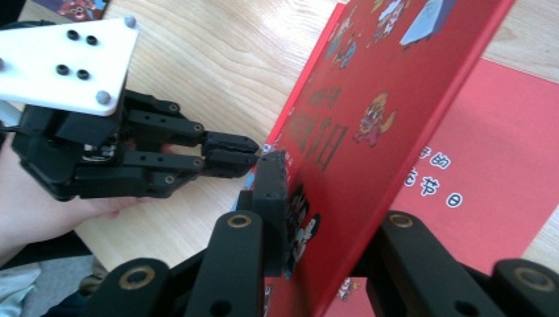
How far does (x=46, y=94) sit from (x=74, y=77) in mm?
13

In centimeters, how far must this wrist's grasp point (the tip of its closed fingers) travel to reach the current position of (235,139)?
11.0

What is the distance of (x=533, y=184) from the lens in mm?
171

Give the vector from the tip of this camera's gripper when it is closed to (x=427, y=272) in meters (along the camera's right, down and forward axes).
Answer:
(0.020, 0.015, -0.058)

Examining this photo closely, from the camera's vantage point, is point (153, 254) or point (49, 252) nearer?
point (153, 254)

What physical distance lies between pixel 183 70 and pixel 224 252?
0.786ft

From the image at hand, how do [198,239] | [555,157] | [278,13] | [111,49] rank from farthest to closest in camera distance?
[198,239], [278,13], [555,157], [111,49]

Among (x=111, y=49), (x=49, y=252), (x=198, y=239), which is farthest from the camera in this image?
(x=49, y=252)

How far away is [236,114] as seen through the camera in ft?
0.798

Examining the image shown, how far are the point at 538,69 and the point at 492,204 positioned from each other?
0.086 metres

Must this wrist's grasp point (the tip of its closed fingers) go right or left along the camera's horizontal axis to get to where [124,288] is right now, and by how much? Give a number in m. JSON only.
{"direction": "left", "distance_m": 0.037}

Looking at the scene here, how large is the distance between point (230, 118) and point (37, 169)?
136 millimetres

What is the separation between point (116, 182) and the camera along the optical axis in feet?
0.528

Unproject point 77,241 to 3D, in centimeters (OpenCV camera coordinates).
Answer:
(-34.4, 14.1, 48.5)

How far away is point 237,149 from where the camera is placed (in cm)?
21.3

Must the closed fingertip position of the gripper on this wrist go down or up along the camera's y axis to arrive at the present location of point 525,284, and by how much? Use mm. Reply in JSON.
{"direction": "down", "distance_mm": 16}

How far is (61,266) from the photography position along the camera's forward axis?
53.49 inches

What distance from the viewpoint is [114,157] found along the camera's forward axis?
163 mm

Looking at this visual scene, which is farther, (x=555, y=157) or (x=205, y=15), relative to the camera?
(x=205, y=15)

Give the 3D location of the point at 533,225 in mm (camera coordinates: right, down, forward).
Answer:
(152, 40, 171)

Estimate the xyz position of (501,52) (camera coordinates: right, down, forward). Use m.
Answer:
(0.140, -0.067, 0.179)

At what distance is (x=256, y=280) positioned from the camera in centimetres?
5.2

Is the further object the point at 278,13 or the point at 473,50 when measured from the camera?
the point at 278,13

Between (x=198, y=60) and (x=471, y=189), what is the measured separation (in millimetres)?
237

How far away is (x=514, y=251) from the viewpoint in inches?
6.81

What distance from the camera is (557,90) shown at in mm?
169
